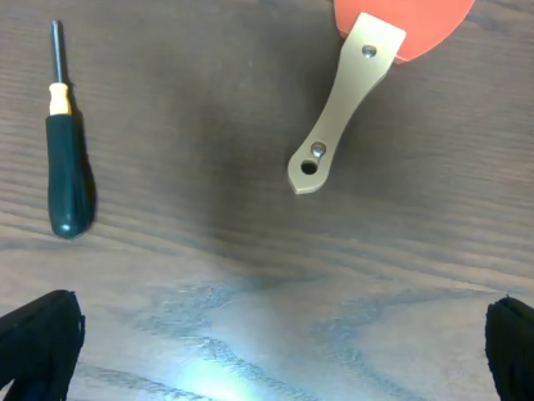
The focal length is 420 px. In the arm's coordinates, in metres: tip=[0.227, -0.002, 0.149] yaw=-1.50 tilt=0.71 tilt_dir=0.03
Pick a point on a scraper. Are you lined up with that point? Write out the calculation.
Scraper: pixel (402, 9)
Spot straight below the gripper: (274, 293)
Offset right in the image ≈ 0.086 m
Offset up in the image ≈ 0.188 m
Image right, in the arm's axes = (cos(yaw), sin(yaw)) = (cos(-1.50), sin(-1.50)) = (0.071, -0.997)
Image up, in the arm's axes = (-sin(yaw), cos(yaw)) = (0.997, 0.071)
Move = offset right × image right + offset up × image up = 0.086 × (0.071, -0.997) + 0.188 × (0.997, 0.071) = (0.194, -0.072) m
Goal = tip + move = (0.227, -0.002) + (0.194, -0.072) = (0.421, -0.074) m
Distance to move = √(0.194² + (-0.072)²) = 0.207 m
Lined up (within 0.02 m)? 0.207 ≥ 0.02, so no
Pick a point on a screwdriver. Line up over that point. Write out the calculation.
Screwdriver: pixel (68, 190)
Spot straight below the gripper: (274, 293)
Offset right in the image ≈ -0.122 m
Offset up in the image ≈ 0.058 m
Image right, in the arm's axes = (cos(yaw), sin(yaw)) = (cos(-1.50), sin(-1.50)) = (0.071, -0.997)
Image up, in the arm's axes = (-sin(yaw), cos(yaw)) = (0.997, 0.071)
Move = offset right × image right + offset up × image up = -0.122 × (0.071, -0.997) + 0.058 × (0.997, 0.071) = (0.049, 0.126) m
Goal = tip + move = (0.227, -0.002) + (0.049, 0.126) = (0.276, 0.124) m
Distance to move = √(0.049² + 0.126²) = 0.135 m
Already lined up (within 0.02 m)? 0.135 ≥ 0.02, so no
